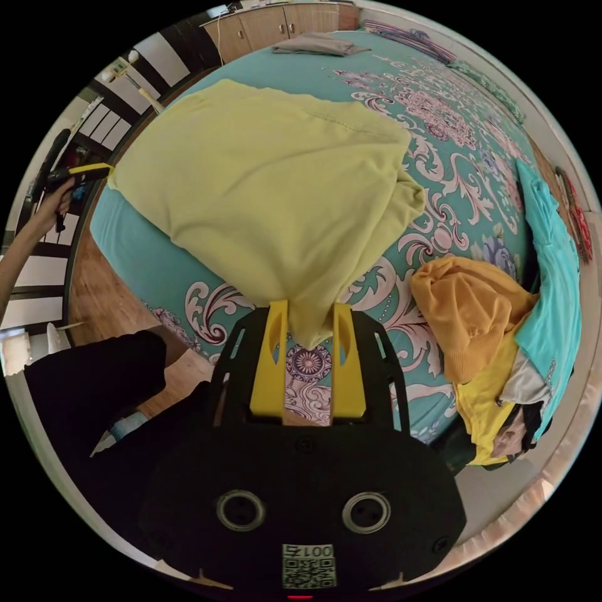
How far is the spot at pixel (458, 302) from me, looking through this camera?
About 0.128 m from the camera.
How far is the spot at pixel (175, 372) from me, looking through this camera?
About 0.912 m from the camera.
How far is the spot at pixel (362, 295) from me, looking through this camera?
About 0.177 m from the camera.
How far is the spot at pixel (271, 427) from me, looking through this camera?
About 0.049 m from the camera.
